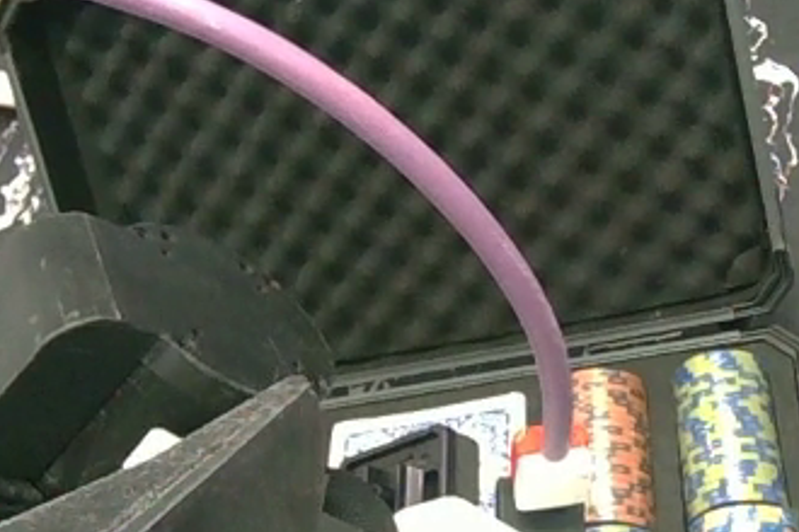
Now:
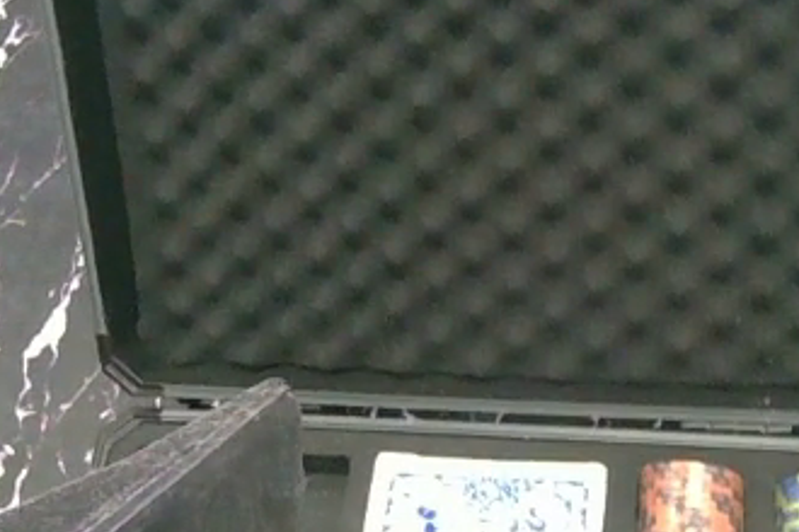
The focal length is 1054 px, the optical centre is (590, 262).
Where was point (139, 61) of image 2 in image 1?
[102, 139]
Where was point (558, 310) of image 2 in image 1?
[470, 275]
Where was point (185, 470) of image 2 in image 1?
on the gripper
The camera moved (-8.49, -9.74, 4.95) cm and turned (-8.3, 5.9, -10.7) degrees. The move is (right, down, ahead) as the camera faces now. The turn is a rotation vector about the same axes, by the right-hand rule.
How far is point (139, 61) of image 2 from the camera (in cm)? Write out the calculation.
Same point in image 1: (102, 139)
Lens distortion: small
With the camera's turn undone = (102, 139) rotated by (8.3, -5.9, 10.7) degrees = (-7, -139)
Shift in y = -139 - 61 = -200 px
Pixels from centre = -139 - 262 = -401 px
Depth = (focal length * move down - pixels from centre * move ahead) / shift = (1054 * (-9.74) - (-401) * 4.95) / (-200) = (-10265.96 - (-1984.95)) / (-200) = -8281.01 / (-200) = 41.4 cm
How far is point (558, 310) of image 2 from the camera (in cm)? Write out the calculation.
Same point in image 1: (470, 275)
Lens distortion: small
With the camera's turn undone = (470, 275) rotated by (8.3, -5.9, 10.7) degrees = (371, 88)
Shift in y = 88 - 310 = -222 px
Pixels from centre = 88 - 262 = -174 px
Depth = (focal length * move down - pixels from centre * move ahead) / shift = (1054 * (-9.74) - (-174) * 4.95) / (-222) = (-10265.96 - (-861.3)) / (-222) = -9404.66 / (-222) = 42.4 cm
